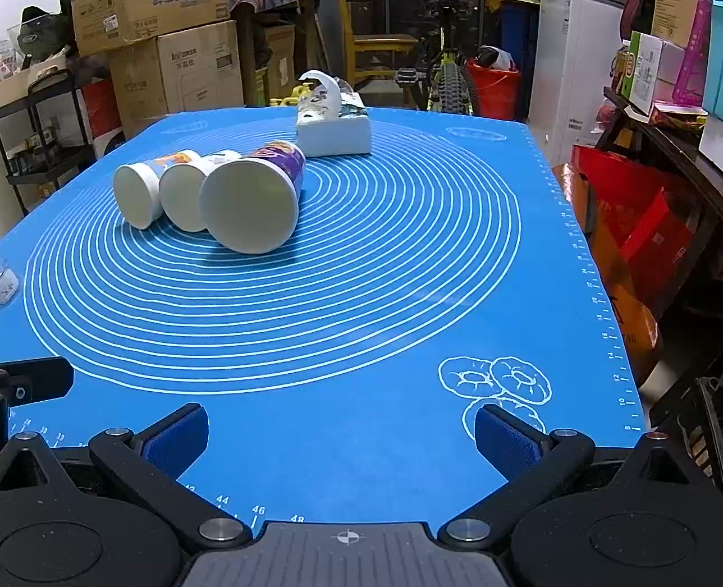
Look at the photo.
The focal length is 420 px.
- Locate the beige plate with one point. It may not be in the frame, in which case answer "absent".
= absent
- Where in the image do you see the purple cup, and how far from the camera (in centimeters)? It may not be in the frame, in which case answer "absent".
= <251, 206>, 32 cm
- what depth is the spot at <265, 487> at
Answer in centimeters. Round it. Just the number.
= 19
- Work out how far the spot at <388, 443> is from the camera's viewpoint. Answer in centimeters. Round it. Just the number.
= 21
